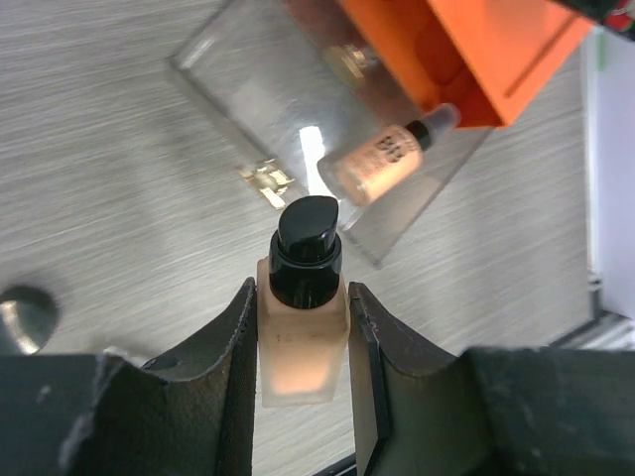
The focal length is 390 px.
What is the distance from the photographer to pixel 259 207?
0.35m

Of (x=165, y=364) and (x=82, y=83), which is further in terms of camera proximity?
(x=82, y=83)

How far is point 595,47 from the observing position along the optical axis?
0.48m

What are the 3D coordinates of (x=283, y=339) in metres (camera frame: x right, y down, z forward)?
(-0.012, 0.034, 0.131)

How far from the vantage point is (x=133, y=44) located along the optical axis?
287 millimetres

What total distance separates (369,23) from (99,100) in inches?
8.02

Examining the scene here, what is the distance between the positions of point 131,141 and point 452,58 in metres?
0.25

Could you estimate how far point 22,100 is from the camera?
0.884 ft

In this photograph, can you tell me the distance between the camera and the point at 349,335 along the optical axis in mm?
134

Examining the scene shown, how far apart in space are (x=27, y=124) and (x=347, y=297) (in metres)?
0.28

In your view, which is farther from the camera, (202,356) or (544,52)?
(544,52)

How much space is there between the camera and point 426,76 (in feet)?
0.95

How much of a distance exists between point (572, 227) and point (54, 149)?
1.884 feet

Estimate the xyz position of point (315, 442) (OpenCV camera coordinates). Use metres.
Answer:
(-0.004, 0.220, 0.421)

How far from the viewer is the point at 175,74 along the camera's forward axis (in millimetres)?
301

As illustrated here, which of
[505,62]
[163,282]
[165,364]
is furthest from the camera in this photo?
[163,282]

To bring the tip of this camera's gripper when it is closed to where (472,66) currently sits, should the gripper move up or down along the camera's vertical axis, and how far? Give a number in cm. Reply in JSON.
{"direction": "up", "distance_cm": 11.9}

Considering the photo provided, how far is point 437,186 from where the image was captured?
0.41 metres

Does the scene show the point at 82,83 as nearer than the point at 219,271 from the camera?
Yes

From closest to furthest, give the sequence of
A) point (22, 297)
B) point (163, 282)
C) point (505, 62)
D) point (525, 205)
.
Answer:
1. point (505, 62)
2. point (22, 297)
3. point (163, 282)
4. point (525, 205)

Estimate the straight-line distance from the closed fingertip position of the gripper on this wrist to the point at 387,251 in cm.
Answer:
26.7

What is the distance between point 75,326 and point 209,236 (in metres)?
0.13

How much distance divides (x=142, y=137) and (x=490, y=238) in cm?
38.1

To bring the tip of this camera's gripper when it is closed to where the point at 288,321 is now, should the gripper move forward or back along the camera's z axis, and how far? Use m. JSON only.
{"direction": "back", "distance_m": 0.022}

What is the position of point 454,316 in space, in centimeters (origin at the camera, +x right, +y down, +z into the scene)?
(16.1, 9.1, 46.0)

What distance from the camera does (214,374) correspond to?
69 millimetres

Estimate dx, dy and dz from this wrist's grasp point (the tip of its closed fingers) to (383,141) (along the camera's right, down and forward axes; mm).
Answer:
(47, -85, 113)
